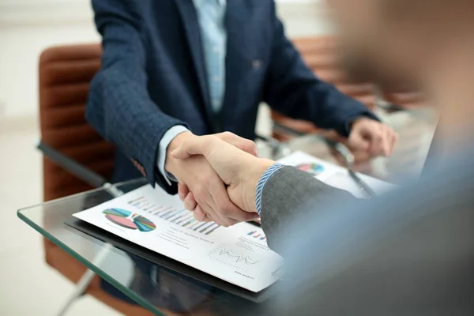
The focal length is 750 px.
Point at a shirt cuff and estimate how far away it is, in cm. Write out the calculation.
Location: (164, 148)
Opposite edges: (164, 178), (173, 126)
Apparent span = √((173 − 164)² + (178 − 126)²) = 53 px
Real span ≈ 8.8 cm
Distance = focal length × real span / apparent span = 750 × 8.8 / 53 = 124.5 cm
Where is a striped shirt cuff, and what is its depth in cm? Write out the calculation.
Location: (264, 182)
Opposite edges: (257, 212), (274, 163)
Apparent span = √((274 − 257)² + (212 − 163)²) = 52 px
Real span ≈ 6.9 cm
Distance = focal length × real span / apparent span = 750 × 6.9 / 52 = 99.5 cm
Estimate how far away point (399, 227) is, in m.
0.805
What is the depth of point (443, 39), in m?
0.682
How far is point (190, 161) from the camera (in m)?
1.179
